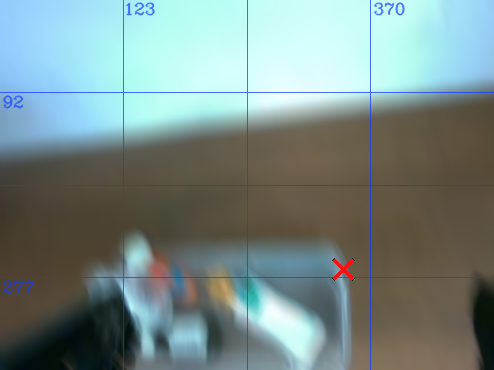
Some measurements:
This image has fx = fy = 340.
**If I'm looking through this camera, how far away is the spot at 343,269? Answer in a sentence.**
The depth at the spot at 343,269 is 427 millimeters.

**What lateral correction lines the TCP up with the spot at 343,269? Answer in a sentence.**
Seen from the wrist camera, the spot at 343,269 is offset from the fingertips by 71 millimeters right.

